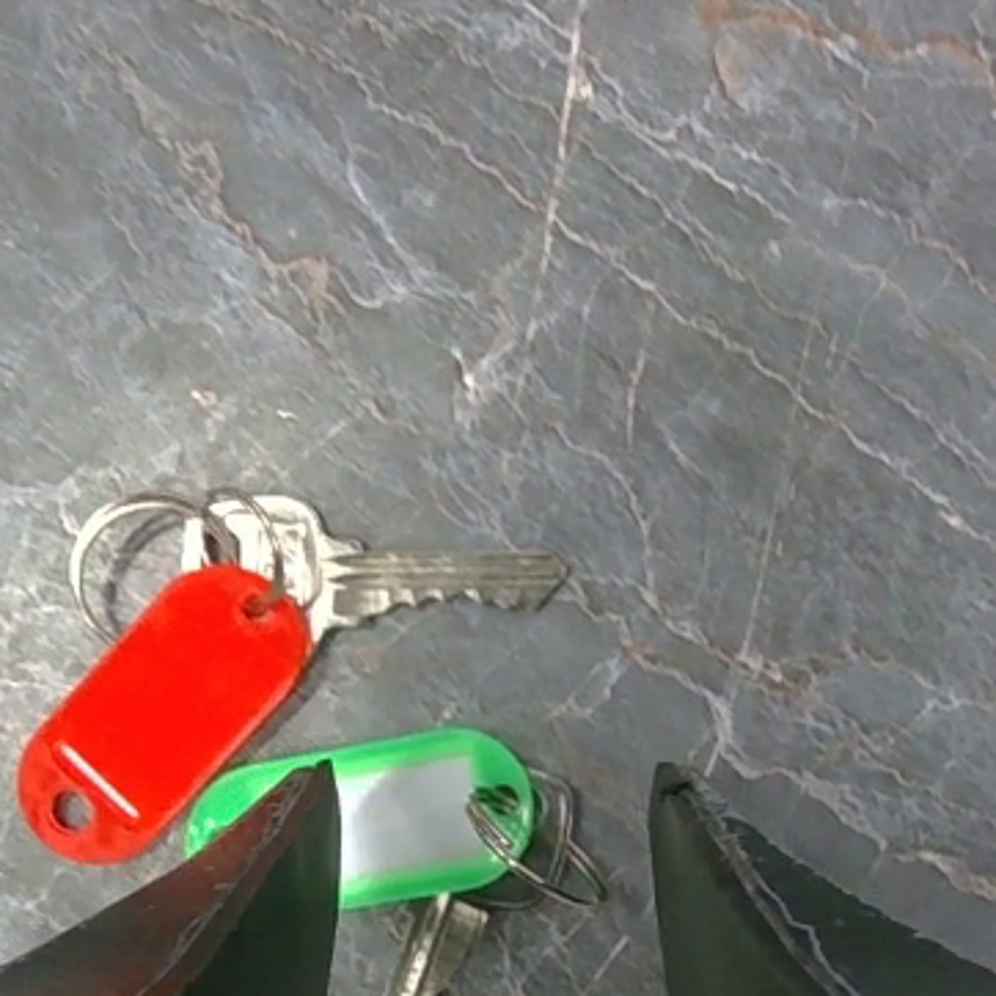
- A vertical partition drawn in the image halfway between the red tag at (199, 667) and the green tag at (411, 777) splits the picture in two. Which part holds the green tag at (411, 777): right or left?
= right
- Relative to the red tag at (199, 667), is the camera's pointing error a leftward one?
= no
